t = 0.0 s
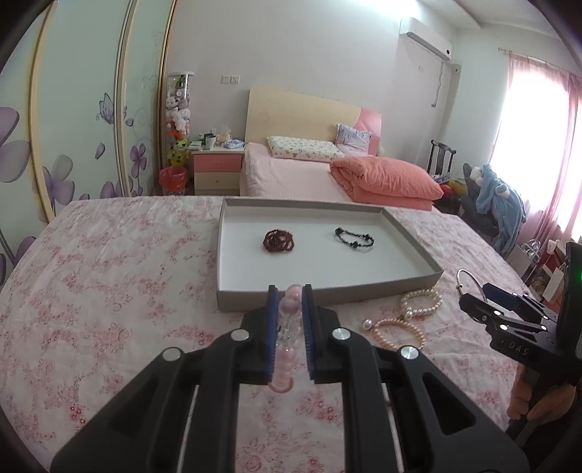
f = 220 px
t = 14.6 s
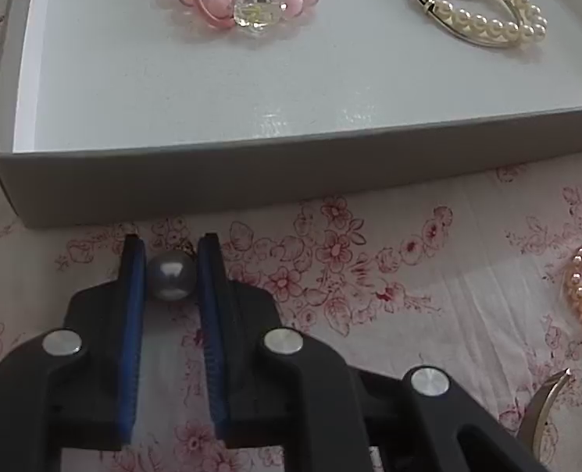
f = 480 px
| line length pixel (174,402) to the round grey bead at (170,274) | 0.03 m |
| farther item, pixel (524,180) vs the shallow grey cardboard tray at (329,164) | pixel (524,180) |
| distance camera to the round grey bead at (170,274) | 0.12 m |
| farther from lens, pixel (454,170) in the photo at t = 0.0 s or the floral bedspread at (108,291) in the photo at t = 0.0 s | pixel (454,170) in the photo at t = 0.0 s |
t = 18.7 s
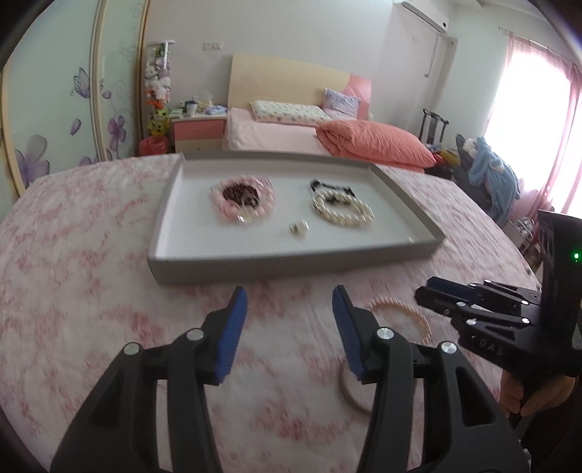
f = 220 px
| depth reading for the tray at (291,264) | 0.18 m |
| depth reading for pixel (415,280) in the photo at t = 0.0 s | 0.27 m |
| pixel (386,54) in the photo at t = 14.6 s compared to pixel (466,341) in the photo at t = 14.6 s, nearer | pixel (466,341) in the photo at t = 14.6 s |
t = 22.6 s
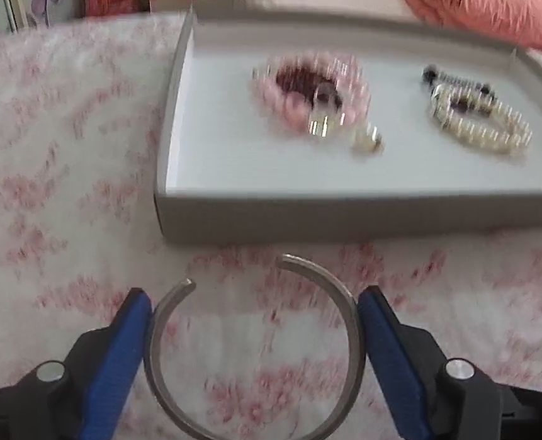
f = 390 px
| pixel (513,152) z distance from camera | 0.24 m |
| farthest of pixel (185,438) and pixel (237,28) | pixel (237,28) |
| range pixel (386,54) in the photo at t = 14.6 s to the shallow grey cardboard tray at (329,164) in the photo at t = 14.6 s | 0.09 m |
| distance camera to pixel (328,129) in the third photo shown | 1.35 m |
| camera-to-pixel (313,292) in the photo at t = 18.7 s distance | 0.19 m |
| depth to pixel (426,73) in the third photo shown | 1.93 m |
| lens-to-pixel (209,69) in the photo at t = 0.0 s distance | 1.57 m |
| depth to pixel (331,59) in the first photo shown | 1.73 m |
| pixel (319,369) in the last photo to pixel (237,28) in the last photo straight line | 0.26 m |
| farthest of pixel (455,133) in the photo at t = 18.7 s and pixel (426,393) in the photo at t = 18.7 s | pixel (455,133) in the photo at t = 18.7 s |
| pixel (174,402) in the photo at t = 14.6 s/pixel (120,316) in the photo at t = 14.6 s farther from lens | pixel (174,402) in the photo at t = 14.6 s |
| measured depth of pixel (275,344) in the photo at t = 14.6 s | 0.08 m |
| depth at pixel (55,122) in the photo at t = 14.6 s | 0.14 m |
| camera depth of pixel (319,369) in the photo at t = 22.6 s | 0.14 m |
